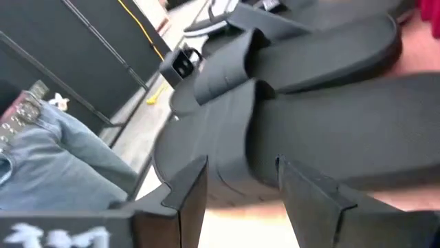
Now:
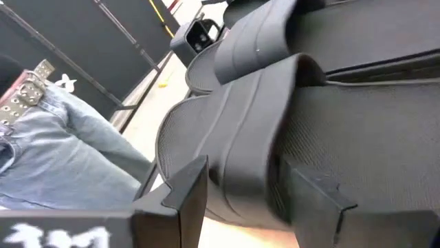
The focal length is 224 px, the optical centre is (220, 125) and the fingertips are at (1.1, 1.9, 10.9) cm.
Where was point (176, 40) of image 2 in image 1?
[164, 65]
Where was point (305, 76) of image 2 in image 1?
[262, 93]
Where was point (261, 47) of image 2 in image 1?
[228, 75]
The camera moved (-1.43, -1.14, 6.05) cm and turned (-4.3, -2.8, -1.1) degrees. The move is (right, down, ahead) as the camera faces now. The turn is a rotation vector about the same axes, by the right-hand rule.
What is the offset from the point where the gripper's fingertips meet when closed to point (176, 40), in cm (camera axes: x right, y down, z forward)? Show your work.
Match in image 1: (164, 65)
Lens distortion: small
With the camera's turn undone = (164, 65) rotated by (4.3, 2.8, 1.1) degrees = (176, 46)
Parallax in y = 46 − 40 = 6 px, too small to triangulate
Depth by eye ≈ 28.5 cm
Right of the camera = (x − centre x) × depth / focal length = (176 − 220) × 28.5 / 224 = -5.6 cm
Down from the camera = (y − centre y) × depth / focal length = (40 − 125) × 28.5 / 224 = -10.8 cm
Offset = (right, down, depth) − fingertips = (-5.6, -10.8, 28.5) − (1.1, 1.9, 10.9) = (-6.7, -12.7, 17.6) cm
Between the fingers? no
